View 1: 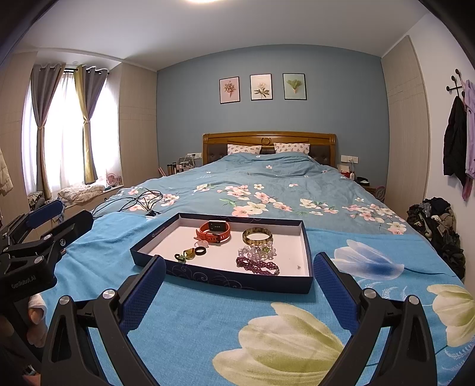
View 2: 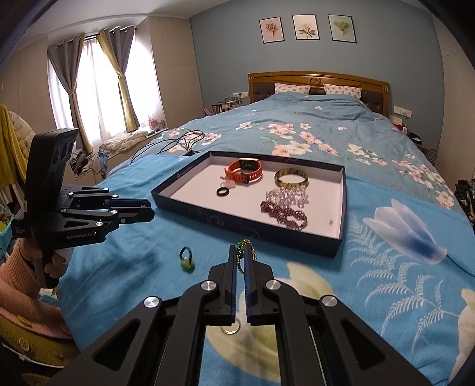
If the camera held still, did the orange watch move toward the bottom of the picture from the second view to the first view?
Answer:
yes
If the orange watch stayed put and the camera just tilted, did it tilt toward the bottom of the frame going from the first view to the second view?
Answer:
yes
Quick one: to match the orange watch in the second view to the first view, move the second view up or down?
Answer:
down
